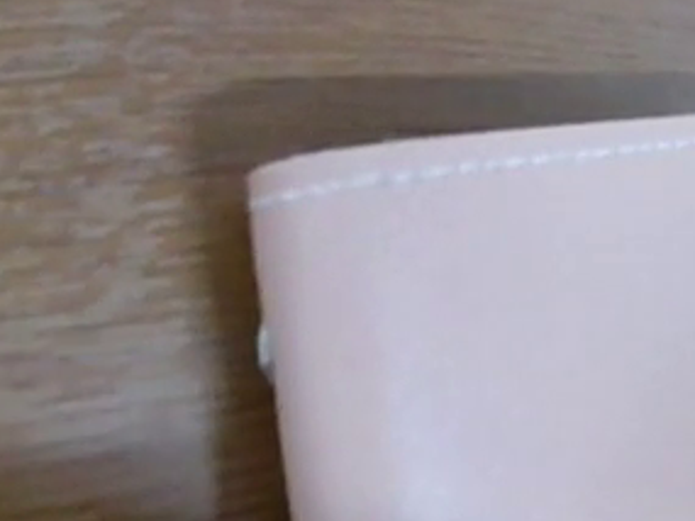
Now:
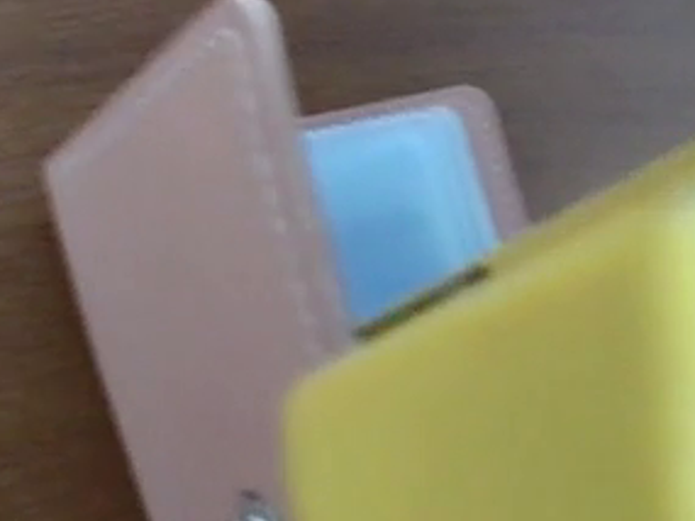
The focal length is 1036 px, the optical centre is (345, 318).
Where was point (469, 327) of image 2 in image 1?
moved
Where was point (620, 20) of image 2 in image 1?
out of view
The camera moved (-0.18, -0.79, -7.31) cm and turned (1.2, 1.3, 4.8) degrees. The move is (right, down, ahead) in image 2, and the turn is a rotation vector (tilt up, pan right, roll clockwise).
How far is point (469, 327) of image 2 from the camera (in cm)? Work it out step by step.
Same point in image 1: it moved, so can't triangulate
Depth ≈ 6.3 cm
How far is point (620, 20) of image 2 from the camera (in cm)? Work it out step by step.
Same point in image 1: out of view, so can't triangulate
Depth ≈ 20.9 cm
